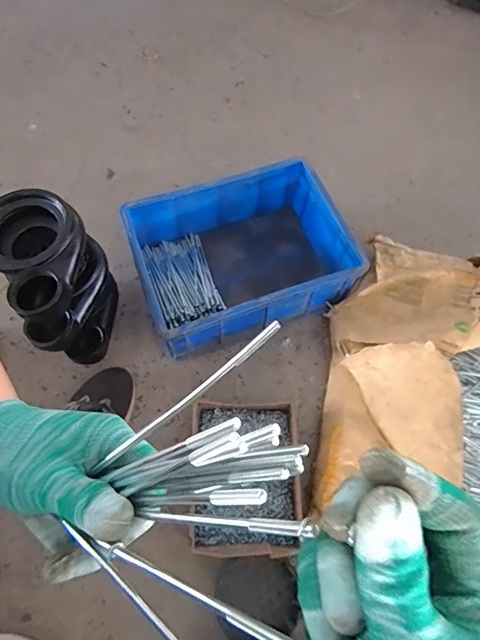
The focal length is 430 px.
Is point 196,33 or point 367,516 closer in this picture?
point 367,516

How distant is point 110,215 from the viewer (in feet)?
3.46

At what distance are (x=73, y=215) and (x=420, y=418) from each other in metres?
0.65

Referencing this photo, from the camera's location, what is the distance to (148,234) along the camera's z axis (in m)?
0.89

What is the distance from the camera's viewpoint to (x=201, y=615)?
65.0 centimetres

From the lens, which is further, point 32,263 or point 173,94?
point 173,94

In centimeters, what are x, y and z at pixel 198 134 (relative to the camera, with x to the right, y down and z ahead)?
(-10.6, -47.4, 108.9)

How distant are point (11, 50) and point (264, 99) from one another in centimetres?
70.8

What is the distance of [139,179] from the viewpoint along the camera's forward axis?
105.3cm

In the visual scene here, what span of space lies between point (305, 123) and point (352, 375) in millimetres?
701

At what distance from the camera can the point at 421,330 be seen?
2.487ft

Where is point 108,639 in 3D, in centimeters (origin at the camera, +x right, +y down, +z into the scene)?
(-19.8, 48.1, 64.3)

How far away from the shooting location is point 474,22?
50.83 inches

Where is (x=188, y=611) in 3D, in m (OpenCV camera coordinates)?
(-0.078, 0.445, 0.652)

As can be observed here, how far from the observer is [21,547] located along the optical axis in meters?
0.69

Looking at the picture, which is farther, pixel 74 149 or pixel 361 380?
pixel 74 149

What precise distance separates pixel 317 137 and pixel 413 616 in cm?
112.3

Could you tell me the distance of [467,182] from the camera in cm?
103.8

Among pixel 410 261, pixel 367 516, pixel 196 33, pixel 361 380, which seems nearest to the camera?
pixel 367 516

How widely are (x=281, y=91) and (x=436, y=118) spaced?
0.41 m

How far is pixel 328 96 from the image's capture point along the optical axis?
113.6 cm

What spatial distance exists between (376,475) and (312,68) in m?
1.25

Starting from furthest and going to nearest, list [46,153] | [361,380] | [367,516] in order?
[46,153]
[361,380]
[367,516]
